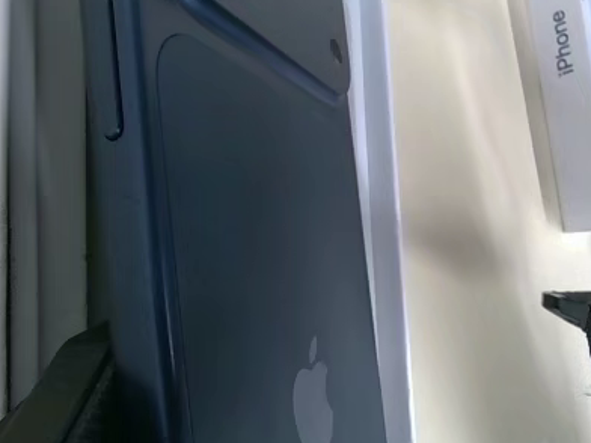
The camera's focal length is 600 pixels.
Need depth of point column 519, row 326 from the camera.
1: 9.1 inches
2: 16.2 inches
1
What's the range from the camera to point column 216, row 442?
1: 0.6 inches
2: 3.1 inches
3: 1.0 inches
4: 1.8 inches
2
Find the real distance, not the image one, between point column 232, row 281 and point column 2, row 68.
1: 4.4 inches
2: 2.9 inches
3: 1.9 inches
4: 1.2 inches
3
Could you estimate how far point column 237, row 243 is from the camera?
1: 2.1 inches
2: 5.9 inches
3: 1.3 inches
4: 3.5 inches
4
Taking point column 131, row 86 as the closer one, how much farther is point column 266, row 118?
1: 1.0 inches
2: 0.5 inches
1
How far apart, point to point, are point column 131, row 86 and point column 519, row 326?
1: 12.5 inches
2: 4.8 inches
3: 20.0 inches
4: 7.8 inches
4
